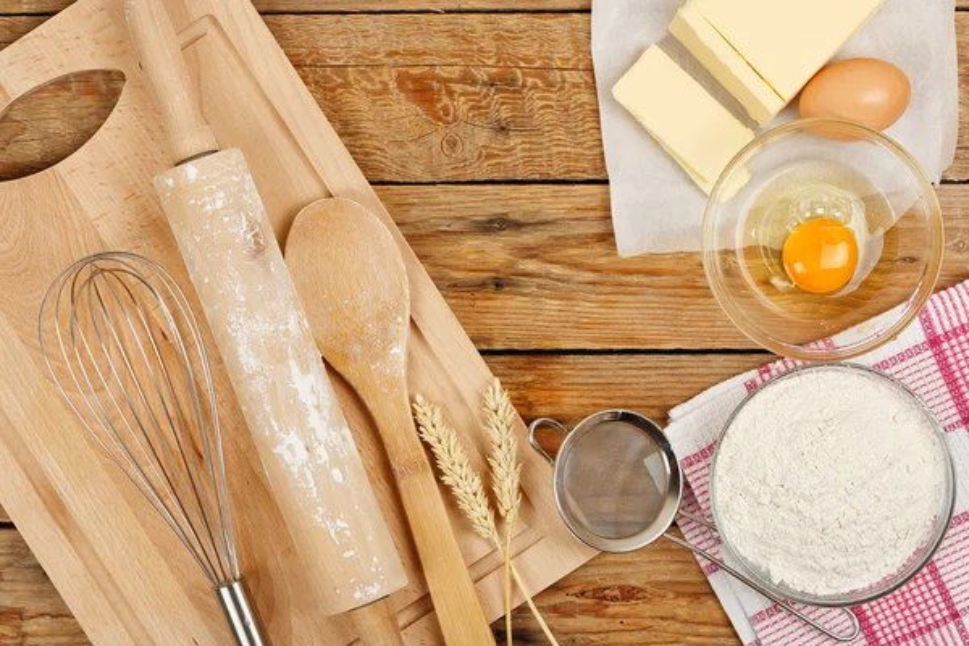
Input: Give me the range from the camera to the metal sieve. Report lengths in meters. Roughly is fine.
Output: 0.75 m
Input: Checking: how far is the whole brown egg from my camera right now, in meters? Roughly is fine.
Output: 0.72 m
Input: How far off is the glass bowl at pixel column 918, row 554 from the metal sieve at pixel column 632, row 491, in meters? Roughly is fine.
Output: 0.15 m
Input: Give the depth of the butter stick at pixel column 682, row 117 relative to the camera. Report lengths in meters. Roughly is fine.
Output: 0.74 m
